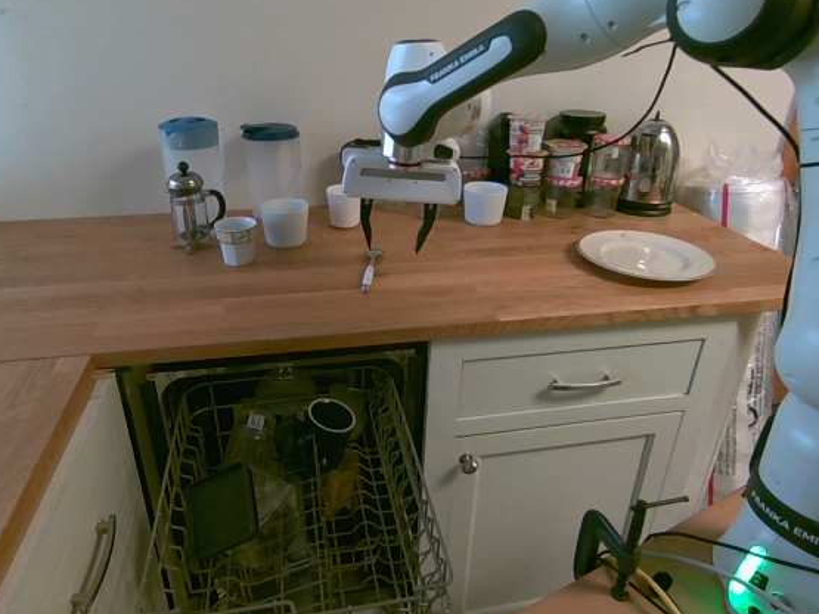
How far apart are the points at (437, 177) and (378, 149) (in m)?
0.108
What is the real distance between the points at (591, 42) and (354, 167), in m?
0.419
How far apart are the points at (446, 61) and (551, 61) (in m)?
0.125
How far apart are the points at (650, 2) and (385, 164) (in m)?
0.455
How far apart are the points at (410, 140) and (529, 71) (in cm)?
17.7
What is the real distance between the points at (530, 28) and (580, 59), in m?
0.071
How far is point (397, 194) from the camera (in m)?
0.989
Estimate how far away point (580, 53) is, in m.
0.669
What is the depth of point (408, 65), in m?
0.872
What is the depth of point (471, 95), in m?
0.728
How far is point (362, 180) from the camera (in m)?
0.980
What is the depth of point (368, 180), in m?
0.980
